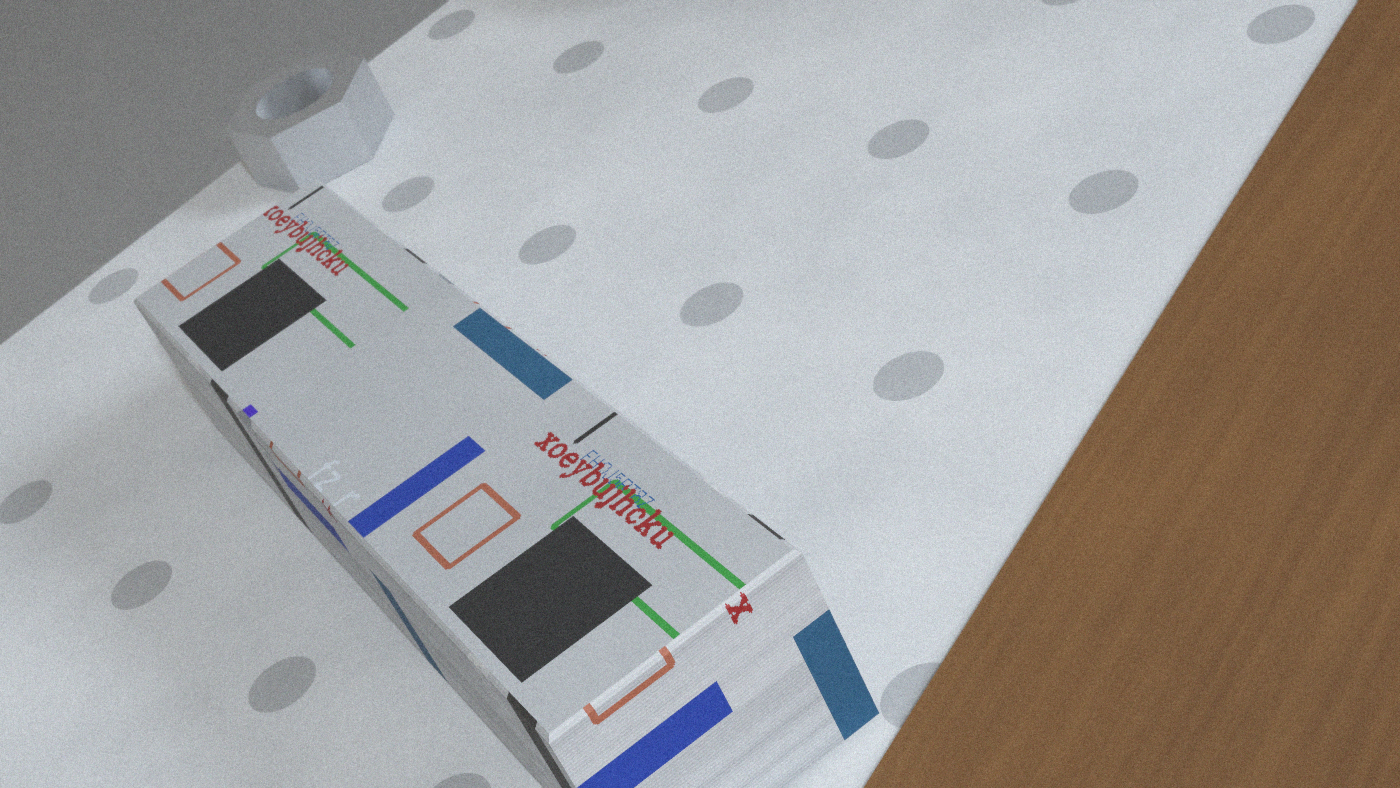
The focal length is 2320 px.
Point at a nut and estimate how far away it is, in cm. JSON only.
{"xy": [311, 121], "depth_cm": 53.8}
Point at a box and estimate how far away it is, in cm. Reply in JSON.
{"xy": [509, 514], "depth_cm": 35.7}
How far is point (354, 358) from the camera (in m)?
0.41
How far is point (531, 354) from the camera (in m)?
0.39
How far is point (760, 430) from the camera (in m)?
0.41
